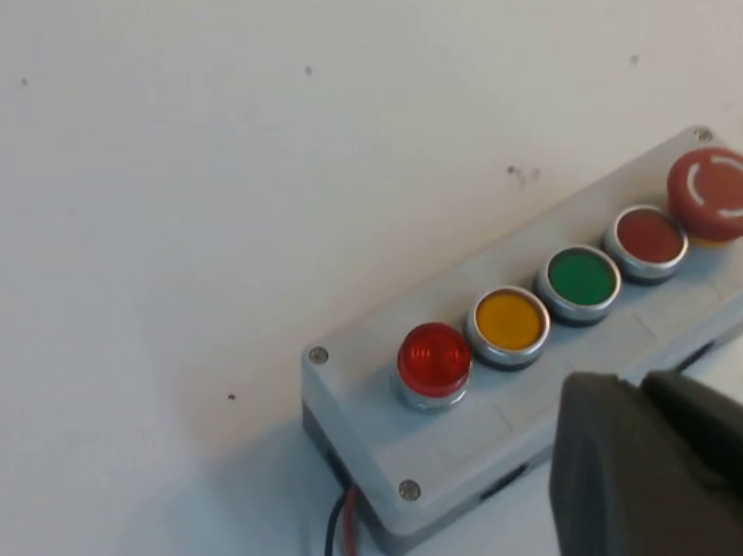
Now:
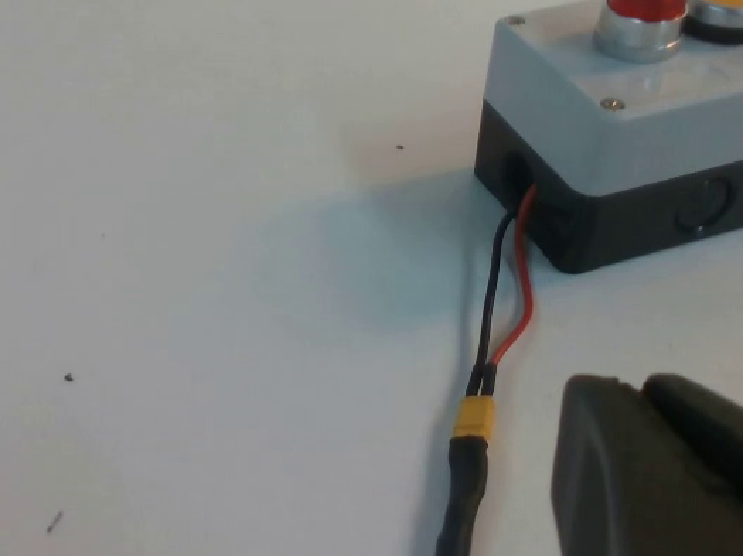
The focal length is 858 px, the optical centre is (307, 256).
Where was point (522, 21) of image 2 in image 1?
[325, 356]
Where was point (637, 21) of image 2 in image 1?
[426, 395]
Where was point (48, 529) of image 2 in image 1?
out of view
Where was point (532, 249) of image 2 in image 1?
[361, 530]
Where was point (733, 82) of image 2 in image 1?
[517, 430]
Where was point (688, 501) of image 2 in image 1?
on the gripper
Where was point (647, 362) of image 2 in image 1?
out of view
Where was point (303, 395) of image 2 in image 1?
out of view
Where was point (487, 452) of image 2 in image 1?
out of view
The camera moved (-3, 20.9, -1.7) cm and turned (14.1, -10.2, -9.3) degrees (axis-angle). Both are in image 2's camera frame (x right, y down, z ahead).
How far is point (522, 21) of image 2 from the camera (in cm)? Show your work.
Same point in image 1: (325, 356)
Lens distortion: small
Without the rotation = (325, 356) rotated by (-14.1, 10.2, 9.3) degrees = (450, 600)
Shift in y = 600 − 21 = 579 px
Pixels from centre = 600 − 256 = 344 px
Depth = (focal length × move down − pixels from centre × move ahead) ÷ shift = (858 × 20.9 − 344 × (-1.7)) ÷ 579 = (17932.2 − (-584.8)) ÷ 579 = 18517 ÷ 579 = 32.0 cm
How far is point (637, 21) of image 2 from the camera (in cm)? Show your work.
Same point in image 1: (426, 395)
Lens distortion: small
Without the rotation = (426, 395) rotated by (-14.1, 10.2, 9.3) degrees = (558, 670)
Shift in y = 670 − 21 = 649 px
Pixels from centre = 670 − 256 = 414 px
Depth = (focal length × move down − pixels from centre × move ahead) ÷ shift = (858 × 20.9 − 414 × (-1.7)) ÷ 649 = (17932.2 − (-703.8)) ÷ 649 = 18636 ÷ 649 = 28.7 cm
